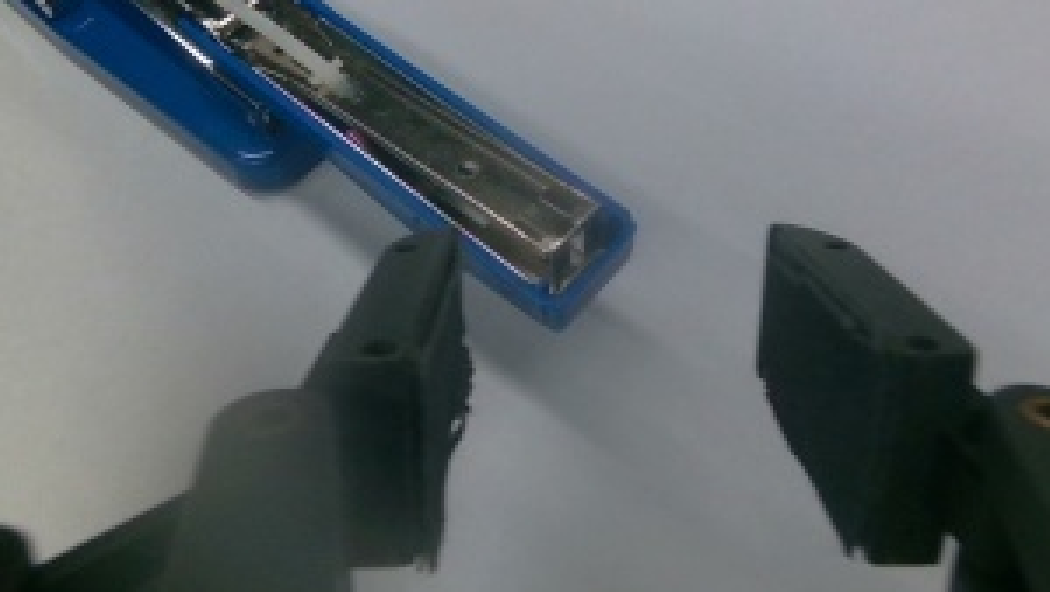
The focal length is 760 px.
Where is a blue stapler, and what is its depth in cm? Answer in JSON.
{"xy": [281, 89], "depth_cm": 15.9}
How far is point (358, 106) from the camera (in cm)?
15.4
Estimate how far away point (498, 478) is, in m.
0.147
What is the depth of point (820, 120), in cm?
18.5
